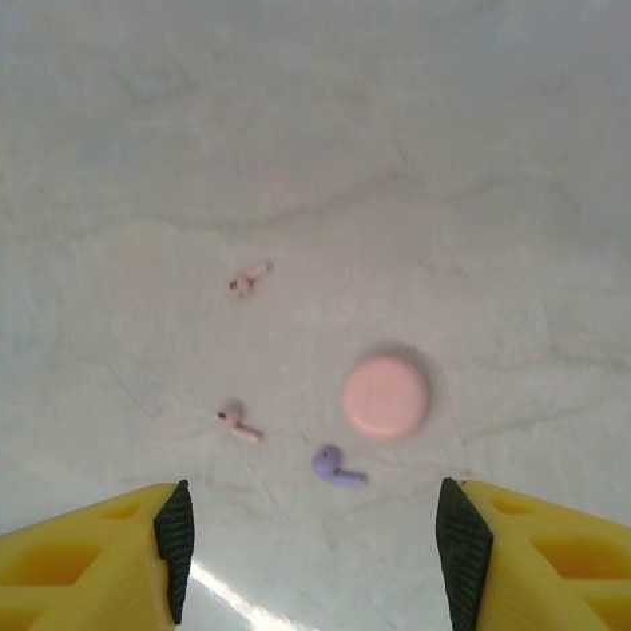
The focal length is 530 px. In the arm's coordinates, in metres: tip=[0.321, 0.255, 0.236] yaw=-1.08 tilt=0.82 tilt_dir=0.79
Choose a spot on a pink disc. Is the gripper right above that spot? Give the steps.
Pink disc: pixel (387, 389)
Going straight down, the gripper lands at: (433, 488)
Gap right in the picture ≈ -0.020 m
Gap up in the picture ≈ 0.054 m
Picture right, in the arm's axes = (cos(yaw), sin(yaw)) = (cos(-1.08), sin(-1.08)) = (0.471, -0.882)
Picture up, in the arm's axes = (-sin(yaw), cos(yaw)) = (0.882, 0.471)
Move = gap right × picture right + gap up × picture up = -0.020 × (0.471, -0.882) + 0.054 × (0.882, 0.471) = (0.038, 0.043) m
New position = tip + move = (0.321, 0.255) + (0.038, 0.043) = (0.359, 0.298) m
Distance to move = √(0.038² + 0.043²) = 0.057 m
Lined up (within 0.02 m)? 0.057 ≥ 0.02, so no
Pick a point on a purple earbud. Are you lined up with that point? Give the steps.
Purple earbud: pixel (328, 457)
Going straight down, the gripper lands at: (433, 488)
Gap right in the picture ≈ -0.059 m
Gap up in the picture ≈ 0.018 m
Picture right, in the arm's axes = (cos(yaw), sin(yaw)) = (cos(-1.08), sin(-1.08)) = (0.471, -0.882)
Picture up, in the arm's axes = (-sin(yaw), cos(yaw)) = (0.882, 0.471)
Move = gap right × picture right + gap up × picture up = -0.059 × (0.471, -0.882) + 0.018 × (0.882, 0.471) = (-0.012, 0.061) m
New position = tip + move = (0.321, 0.255) + (-0.012, 0.061) = (0.309, 0.316) m
Distance to move = √((-0.012)² + 0.061²) = 0.062 m
Lined up (within 0.02 m)? 0.062 ≥ 0.02, so no
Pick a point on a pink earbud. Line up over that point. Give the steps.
Pink earbud: pixel (233, 417)
Going straight down, the gripper lands at: (433, 488)
Gap right in the picture ≈ -0.121 m
Gap up in the picture ≈ 0.044 m
Picture right, in the arm's axes = (cos(yaw), sin(yaw)) = (cos(-1.08), sin(-1.08)) = (0.471, -0.882)
Picture up, in the arm's axes = (-sin(yaw), cos(yaw)) = (0.882, 0.471)
Move = gap right × picture right + gap up × picture up = -0.121 × (0.471, -0.882) + 0.044 × (0.882, 0.471) = (-0.018, 0.127) m
New position = tip + move = (0.321, 0.255) + (-0.018, 0.127) = (0.303, 0.382) m
Distance to move = √((-0.018)² + 0.127²) = 0.128 m
Lined up already (within 0.02 m)? 0.128 ≥ 0.02, so no
